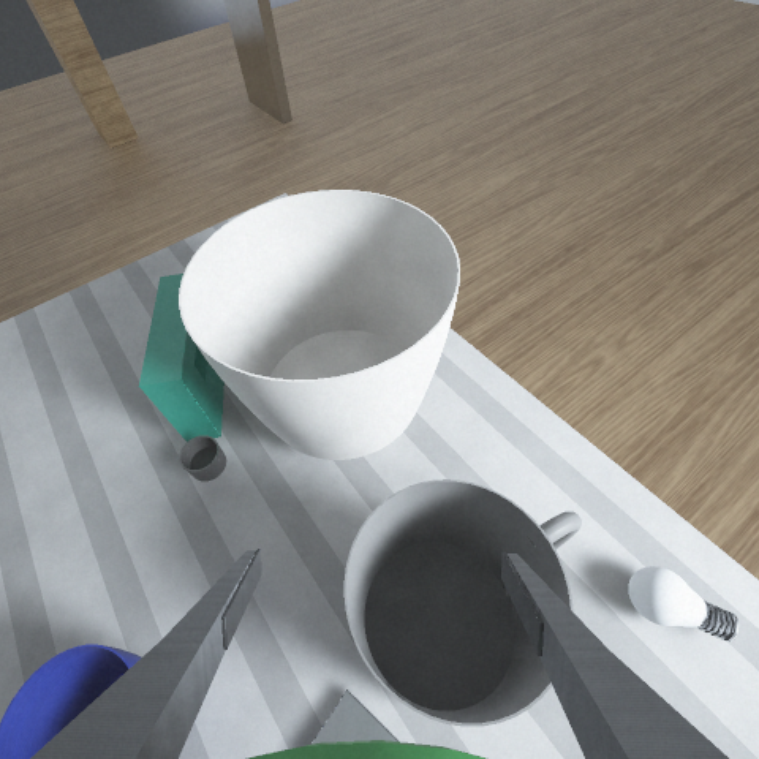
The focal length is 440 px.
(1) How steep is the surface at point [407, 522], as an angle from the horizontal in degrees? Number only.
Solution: 90
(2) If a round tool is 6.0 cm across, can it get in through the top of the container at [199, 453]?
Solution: No
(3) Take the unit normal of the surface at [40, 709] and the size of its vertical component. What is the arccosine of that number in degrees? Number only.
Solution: 86
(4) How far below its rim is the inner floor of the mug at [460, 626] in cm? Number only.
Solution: 10.6
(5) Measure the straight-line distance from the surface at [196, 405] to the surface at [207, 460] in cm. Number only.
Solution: 5.2
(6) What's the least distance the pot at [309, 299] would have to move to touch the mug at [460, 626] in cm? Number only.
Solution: 5.7
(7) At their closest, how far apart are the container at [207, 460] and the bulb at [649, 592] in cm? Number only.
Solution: 29.1
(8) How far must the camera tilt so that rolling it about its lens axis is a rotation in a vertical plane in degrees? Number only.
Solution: 54
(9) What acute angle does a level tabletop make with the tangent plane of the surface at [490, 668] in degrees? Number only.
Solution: 0
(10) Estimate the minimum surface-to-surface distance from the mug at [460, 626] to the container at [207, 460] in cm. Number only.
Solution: 14.3
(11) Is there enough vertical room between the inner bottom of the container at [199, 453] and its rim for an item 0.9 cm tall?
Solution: Yes
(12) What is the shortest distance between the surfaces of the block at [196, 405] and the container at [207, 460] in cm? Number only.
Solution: 0.8
